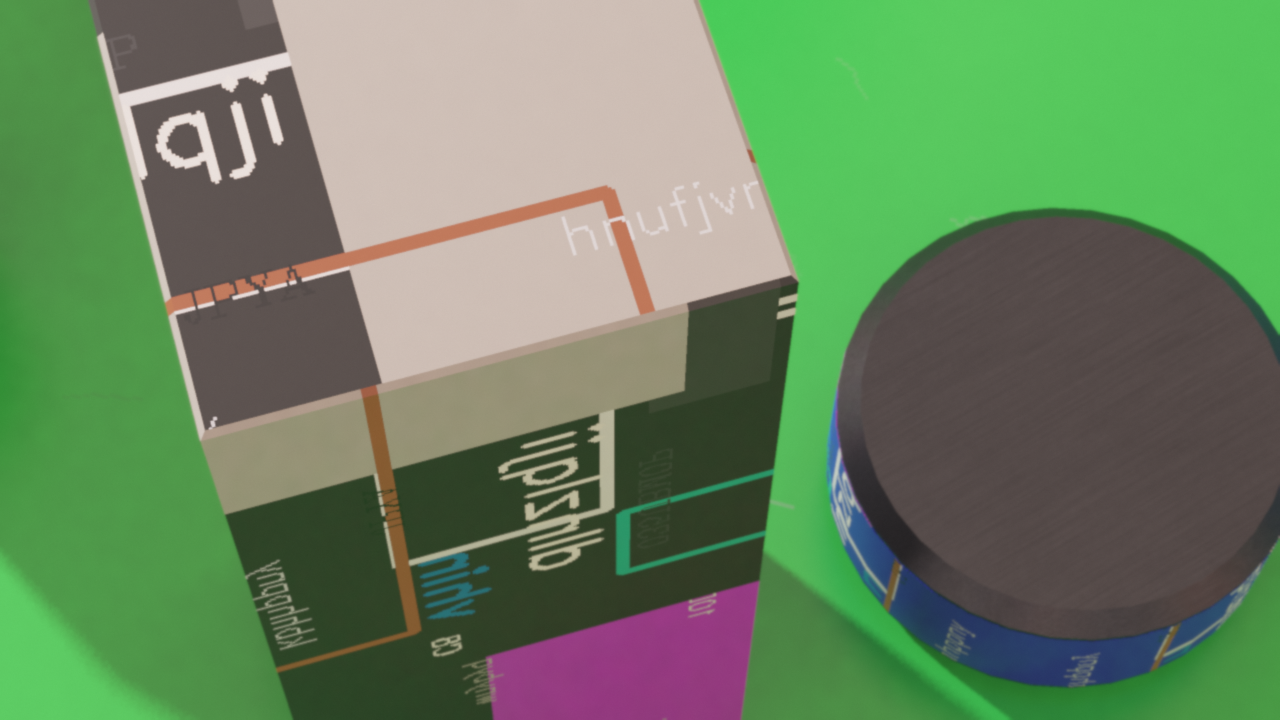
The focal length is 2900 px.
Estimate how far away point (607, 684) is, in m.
0.459
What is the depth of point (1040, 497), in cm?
51.3
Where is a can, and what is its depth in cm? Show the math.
Pixel: (1059, 446)
Edge pixels: (1053, 207), (1053, 686)
Span in the image = 686 - 207 = 479 px
True span ≈ 8.8 cm
Depth = focal length × true span / span in the image = 2900 × 8.8 / 479 = 53.3 cm
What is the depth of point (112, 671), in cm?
53.5
